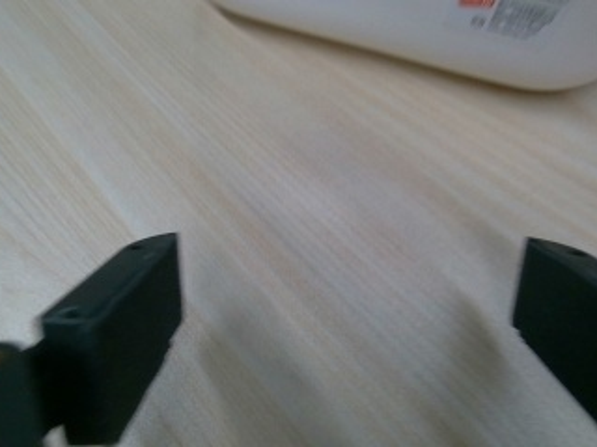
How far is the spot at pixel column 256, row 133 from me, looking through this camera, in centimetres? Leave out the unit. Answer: 14.0
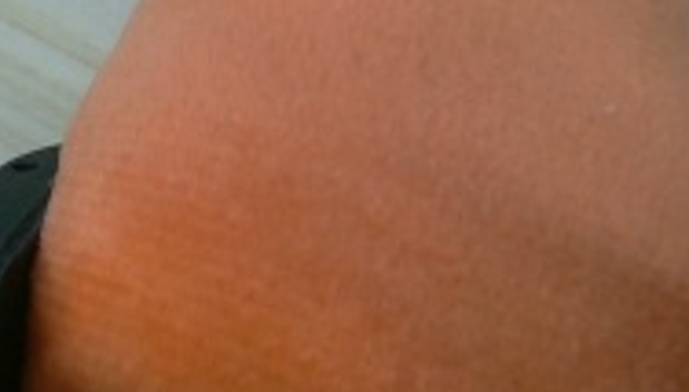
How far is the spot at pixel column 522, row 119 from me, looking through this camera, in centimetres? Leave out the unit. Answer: 6.3
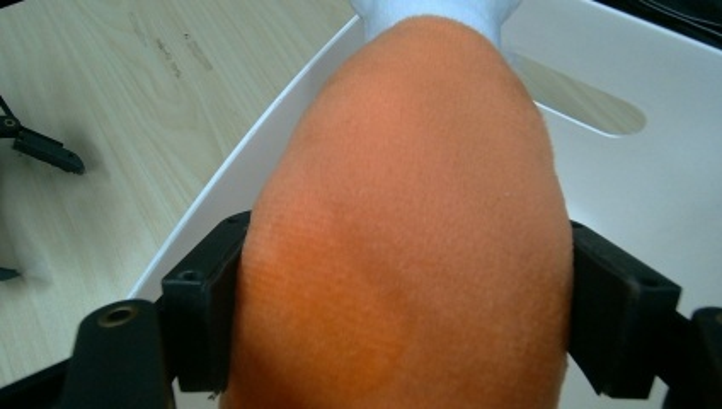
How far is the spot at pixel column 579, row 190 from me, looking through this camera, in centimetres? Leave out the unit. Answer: 24.9
